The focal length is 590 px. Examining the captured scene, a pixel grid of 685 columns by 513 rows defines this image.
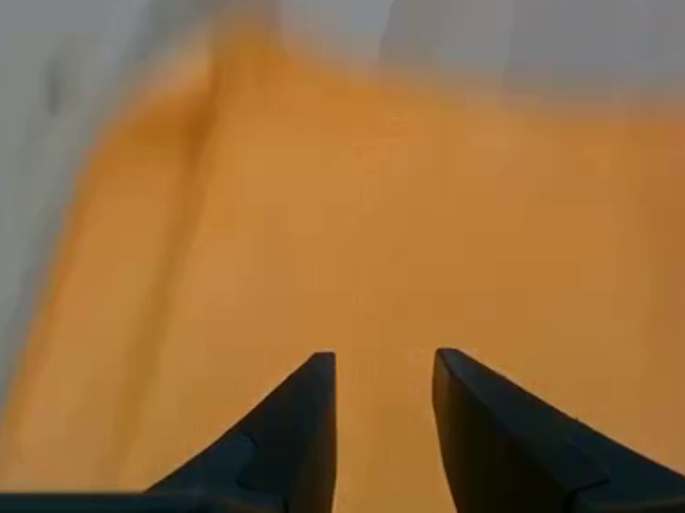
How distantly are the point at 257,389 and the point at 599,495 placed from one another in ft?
0.398

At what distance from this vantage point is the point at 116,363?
16.8 cm

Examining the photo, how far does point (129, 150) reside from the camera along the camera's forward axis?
192 millimetres

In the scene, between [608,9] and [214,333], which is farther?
[608,9]

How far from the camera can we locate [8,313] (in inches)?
6.80

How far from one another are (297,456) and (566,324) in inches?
5.17

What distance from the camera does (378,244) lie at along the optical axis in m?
0.183

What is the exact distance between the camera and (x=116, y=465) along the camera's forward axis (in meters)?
0.158

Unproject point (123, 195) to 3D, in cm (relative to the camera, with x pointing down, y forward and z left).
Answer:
(-1.9, 18.6, 7.0)

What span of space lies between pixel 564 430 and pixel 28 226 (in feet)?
0.563

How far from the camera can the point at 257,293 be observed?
0.176m

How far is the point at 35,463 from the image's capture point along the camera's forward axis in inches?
6.20

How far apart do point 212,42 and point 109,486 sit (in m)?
0.150

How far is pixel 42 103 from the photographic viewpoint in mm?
199

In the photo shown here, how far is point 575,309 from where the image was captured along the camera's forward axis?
0.580ft

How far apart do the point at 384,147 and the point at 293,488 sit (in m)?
0.148

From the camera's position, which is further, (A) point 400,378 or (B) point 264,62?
(B) point 264,62

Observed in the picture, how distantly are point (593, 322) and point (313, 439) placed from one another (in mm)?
130

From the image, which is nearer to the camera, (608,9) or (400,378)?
(400,378)

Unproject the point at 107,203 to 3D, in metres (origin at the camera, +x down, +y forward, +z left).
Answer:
(-0.017, 0.185, 0.075)

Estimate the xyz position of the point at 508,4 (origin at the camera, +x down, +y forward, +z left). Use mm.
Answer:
(-92, 216, -60)
